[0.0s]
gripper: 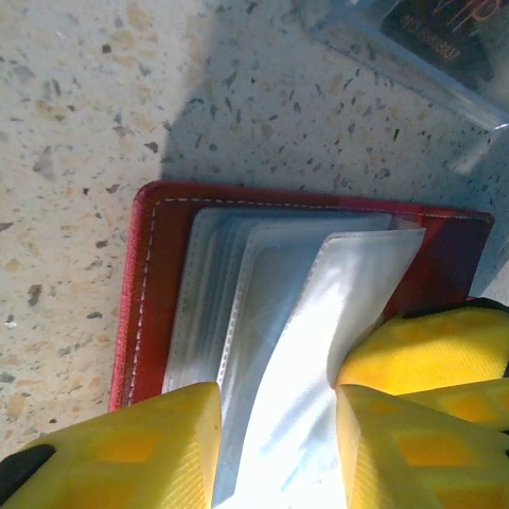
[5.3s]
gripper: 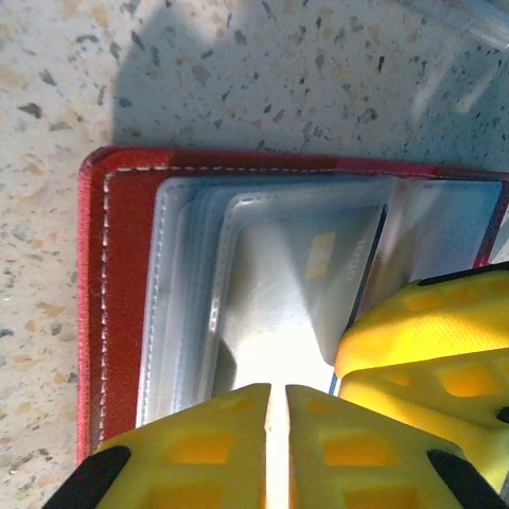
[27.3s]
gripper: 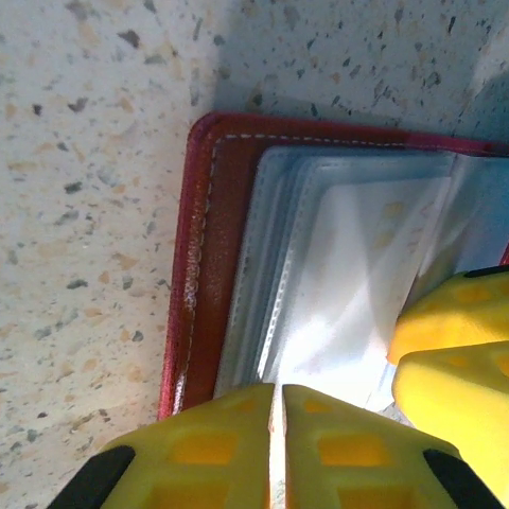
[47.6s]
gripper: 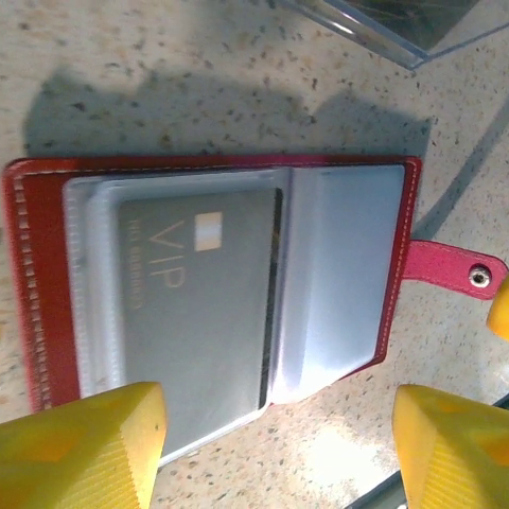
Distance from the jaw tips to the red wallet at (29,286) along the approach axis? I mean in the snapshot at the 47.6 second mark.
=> 0.6 inches
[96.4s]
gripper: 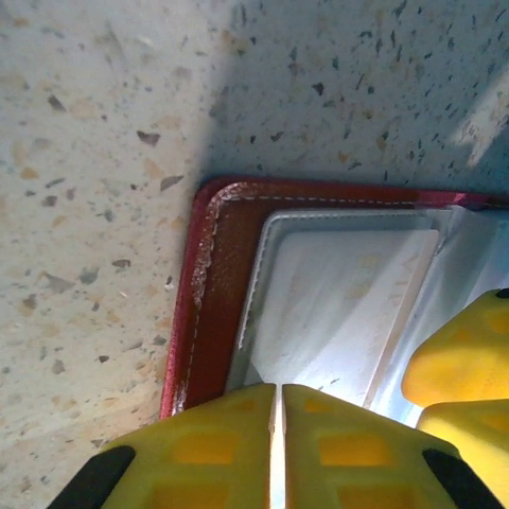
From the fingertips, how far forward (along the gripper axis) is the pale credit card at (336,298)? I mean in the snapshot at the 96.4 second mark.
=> 0.5 inches
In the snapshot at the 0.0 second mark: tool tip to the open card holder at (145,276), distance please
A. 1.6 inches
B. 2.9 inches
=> A. 1.6 inches
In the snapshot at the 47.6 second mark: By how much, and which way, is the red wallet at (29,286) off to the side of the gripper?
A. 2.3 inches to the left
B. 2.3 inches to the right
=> A. 2.3 inches to the left
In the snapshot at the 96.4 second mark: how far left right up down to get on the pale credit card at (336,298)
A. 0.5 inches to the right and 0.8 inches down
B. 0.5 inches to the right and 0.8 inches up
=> B. 0.5 inches to the right and 0.8 inches up
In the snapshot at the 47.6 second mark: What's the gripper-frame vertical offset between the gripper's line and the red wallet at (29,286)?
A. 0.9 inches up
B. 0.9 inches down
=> A. 0.9 inches up
